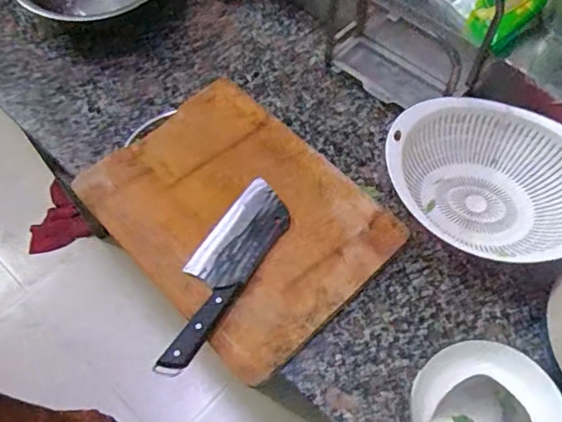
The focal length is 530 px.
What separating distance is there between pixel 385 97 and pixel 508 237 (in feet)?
0.92

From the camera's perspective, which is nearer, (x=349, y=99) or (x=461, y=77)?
(x=461, y=77)

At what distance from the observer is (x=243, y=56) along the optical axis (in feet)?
2.94

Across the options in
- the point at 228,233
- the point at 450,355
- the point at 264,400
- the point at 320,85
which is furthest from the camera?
the point at 264,400

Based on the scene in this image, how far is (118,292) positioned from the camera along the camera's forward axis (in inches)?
56.96

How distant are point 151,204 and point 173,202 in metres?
0.03

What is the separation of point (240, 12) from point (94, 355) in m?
0.95

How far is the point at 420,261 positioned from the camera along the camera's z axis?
71.7cm

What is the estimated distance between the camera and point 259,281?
69.7 centimetres

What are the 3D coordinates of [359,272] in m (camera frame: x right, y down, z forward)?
(0.103, 0.080, 0.691)

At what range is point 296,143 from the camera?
0.78 meters

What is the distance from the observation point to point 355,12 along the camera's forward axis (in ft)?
2.75

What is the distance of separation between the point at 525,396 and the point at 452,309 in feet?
0.43

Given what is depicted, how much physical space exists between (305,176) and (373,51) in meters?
0.26

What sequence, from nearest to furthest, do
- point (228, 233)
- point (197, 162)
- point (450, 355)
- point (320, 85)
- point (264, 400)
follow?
point (450, 355) < point (228, 233) < point (197, 162) < point (320, 85) < point (264, 400)

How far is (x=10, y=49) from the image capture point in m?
0.90

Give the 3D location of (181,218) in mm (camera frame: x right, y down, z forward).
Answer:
(-141, 10, 749)

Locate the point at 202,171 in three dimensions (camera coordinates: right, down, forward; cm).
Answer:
(-11.5, -5.8, 77.7)

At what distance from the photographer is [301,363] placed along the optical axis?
658 mm

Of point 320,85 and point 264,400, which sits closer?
point 320,85

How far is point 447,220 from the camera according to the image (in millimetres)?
730

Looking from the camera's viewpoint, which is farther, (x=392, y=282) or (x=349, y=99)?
(x=349, y=99)

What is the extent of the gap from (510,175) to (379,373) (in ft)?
1.08
